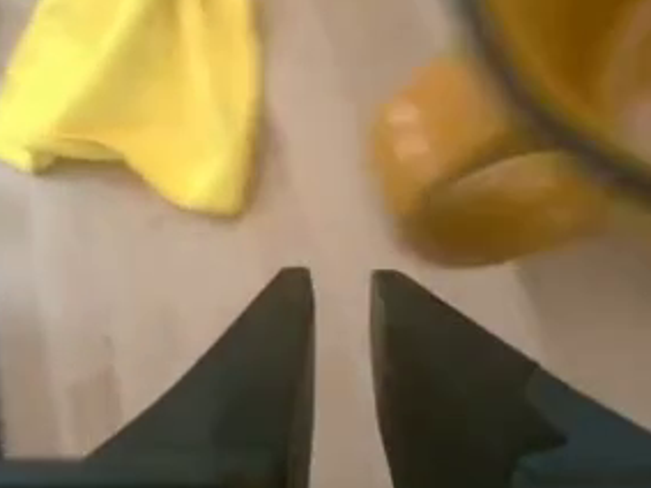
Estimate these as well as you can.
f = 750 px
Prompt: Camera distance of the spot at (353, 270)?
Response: 37.8 cm

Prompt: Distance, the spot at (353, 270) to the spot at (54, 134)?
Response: 20.1 cm

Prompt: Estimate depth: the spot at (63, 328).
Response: 45.3 cm

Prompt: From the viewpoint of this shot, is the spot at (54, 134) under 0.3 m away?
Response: no

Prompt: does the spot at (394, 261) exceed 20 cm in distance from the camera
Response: yes

